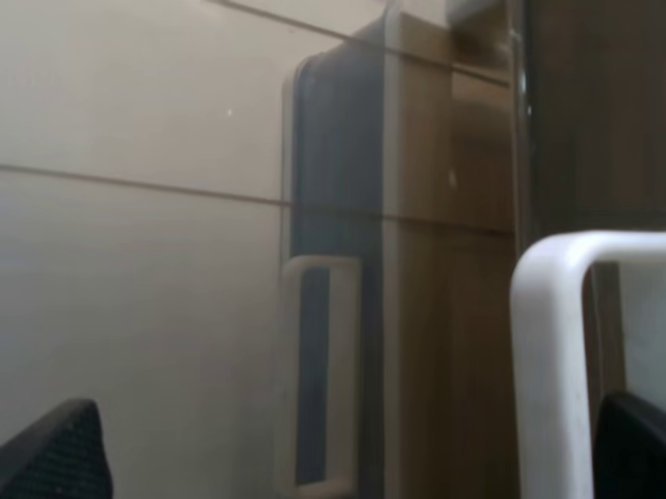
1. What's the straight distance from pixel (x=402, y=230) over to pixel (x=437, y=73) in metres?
0.067m
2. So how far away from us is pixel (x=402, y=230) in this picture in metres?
0.251m
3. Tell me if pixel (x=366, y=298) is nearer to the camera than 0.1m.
nope
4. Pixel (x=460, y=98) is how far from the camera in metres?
0.264m
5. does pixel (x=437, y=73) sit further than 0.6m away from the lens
nope
